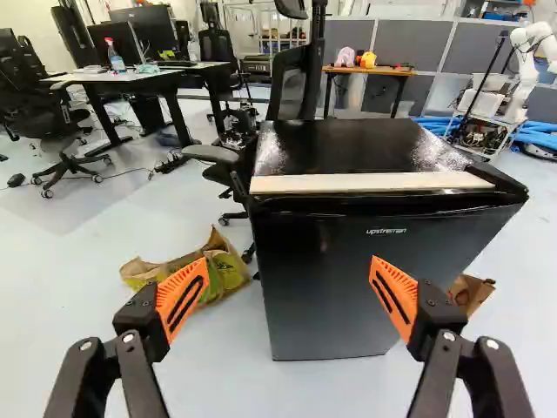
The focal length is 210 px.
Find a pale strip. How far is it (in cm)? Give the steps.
Location: (365, 181)
Edge pixels: (251, 186), (484, 180)
Apparent size = √((484 − 251)² + (186 − 180)²) = 233 px
True size ≈ 40.6 cm
Depth = focal length × true size / apparent size = 210 × 40.6 / 233 = 36.6 cm
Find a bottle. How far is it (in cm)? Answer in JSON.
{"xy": [116, 57], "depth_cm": 152.7}
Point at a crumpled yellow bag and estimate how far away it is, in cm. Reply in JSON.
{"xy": [229, 273], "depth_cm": 98.9}
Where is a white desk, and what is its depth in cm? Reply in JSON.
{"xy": [130, 77], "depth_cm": 133.3}
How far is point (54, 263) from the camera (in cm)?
121.7
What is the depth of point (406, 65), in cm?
232.5
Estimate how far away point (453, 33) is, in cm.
203.2
